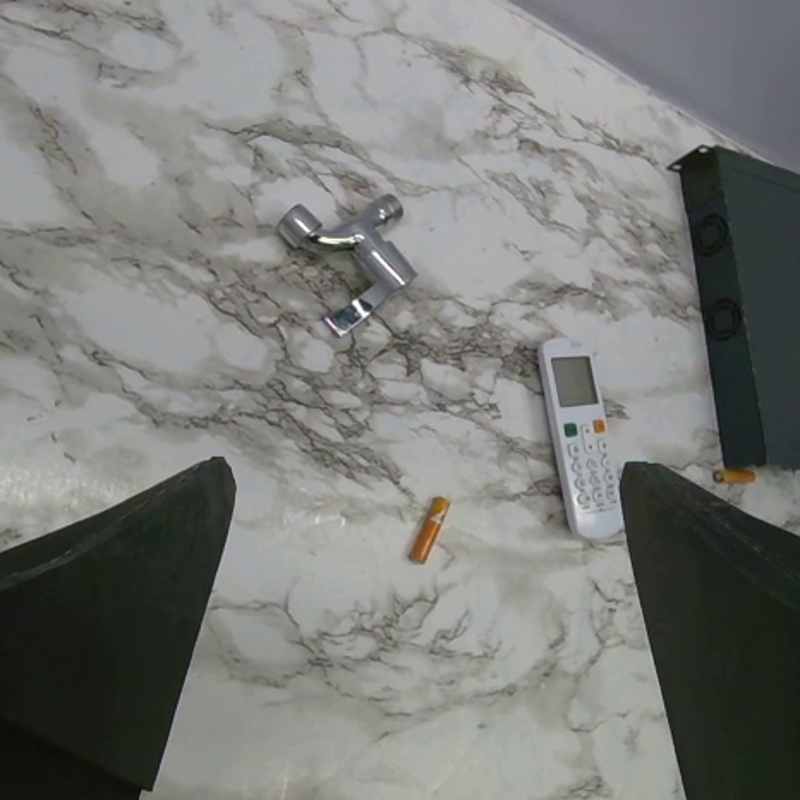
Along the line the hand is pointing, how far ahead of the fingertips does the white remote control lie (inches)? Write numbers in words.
Nine inches.
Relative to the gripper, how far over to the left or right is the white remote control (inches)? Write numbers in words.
Right: four inches.
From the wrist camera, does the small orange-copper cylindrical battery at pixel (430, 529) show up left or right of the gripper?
Left.
